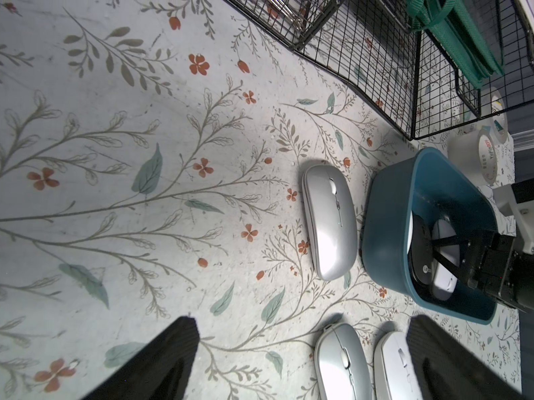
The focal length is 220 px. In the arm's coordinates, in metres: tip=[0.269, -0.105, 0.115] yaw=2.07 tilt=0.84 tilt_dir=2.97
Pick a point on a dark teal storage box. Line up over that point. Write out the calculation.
Dark teal storage box: at (423, 185)
Where the gripper would land: (226, 285)
Offset right in the image ~ 0.268 m
Offset up in the image ~ 0.103 m
Image right, in the arm's axes = (cos(yaw), sin(yaw)) = (cos(2.07), sin(2.07)) = (-0.479, 0.878)
Image up, in the arm's axes = (-sin(yaw), cos(yaw)) = (-0.878, -0.479)
Move = offset right * image right + offset up * image up = 0.268 * (-0.479, 0.878) + 0.103 * (-0.878, -0.479) = (-0.219, 0.186) m
Goal = tip + move = (0.269, -0.105) + (-0.219, 0.186) = (0.050, 0.081) m
Length of the move = sqrt((-0.219)**2 + 0.186**2) = 0.287 m
Lined up before moving (within 0.02 m)? 0.287 >= 0.02, so no
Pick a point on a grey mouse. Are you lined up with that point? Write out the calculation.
Grey mouse: at (330, 214)
Where the gripper would land: (226, 285)
Offset right in the image ~ 0.088 m
Offset up in the image ~ 0.055 m
Image right, in the arm's axes = (cos(yaw), sin(yaw)) = (cos(2.07), sin(2.07)) = (-0.479, 0.878)
Image up, in the arm's axes = (-sin(yaw), cos(yaw)) = (-0.878, -0.479)
Move = offset right * image right + offset up * image up = 0.088 * (-0.479, 0.878) + 0.055 * (-0.878, -0.479) = (-0.090, 0.051) m
Goal = tip + move = (0.269, -0.105) + (-0.090, 0.051) = (0.179, -0.054) m
Length of the move = sqrt((-0.090)**2 + 0.051**2) = 0.103 m
Lined up (within 0.02 m)? 0.103 >= 0.02, so no
